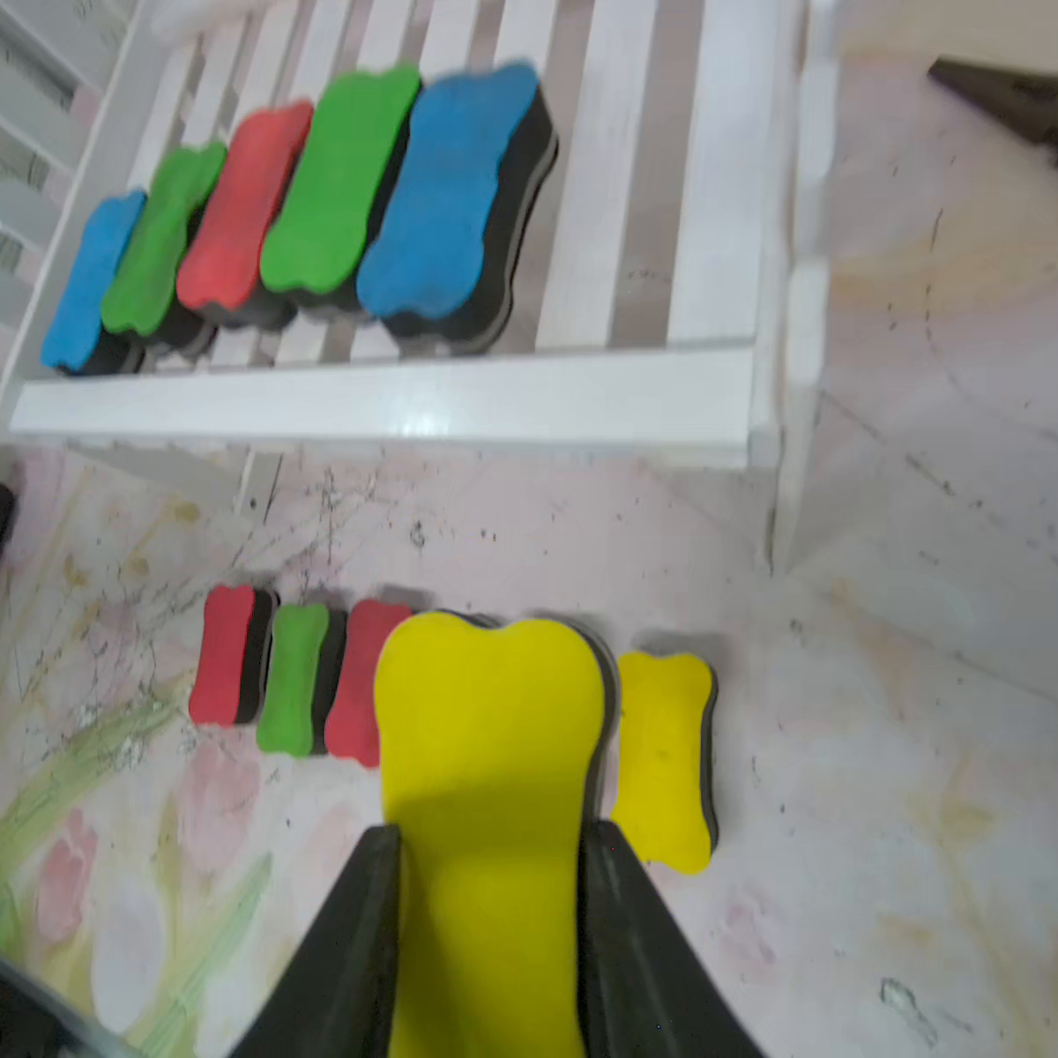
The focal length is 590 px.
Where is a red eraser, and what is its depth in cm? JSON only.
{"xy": [353, 733], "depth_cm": 28.0}
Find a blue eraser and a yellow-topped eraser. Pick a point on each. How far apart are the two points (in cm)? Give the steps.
Blue eraser: at (77, 324), depth ~ 22.1 cm
Yellow-topped eraser: at (665, 809), depth ~ 21.4 cm
Gap across the image ~ 27.4 cm
Depth gap = 22.1 - 21.4 = 0.7 cm
Total distance = sqrt(gap across the image**2 + depth gap**2) = sqrt(27.4**2 + 0.7**2) = 27.4 cm
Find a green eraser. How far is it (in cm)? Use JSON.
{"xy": [307, 655], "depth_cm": 30.0}
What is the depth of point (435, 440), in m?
0.149
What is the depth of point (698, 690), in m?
0.220
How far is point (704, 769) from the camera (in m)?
0.219
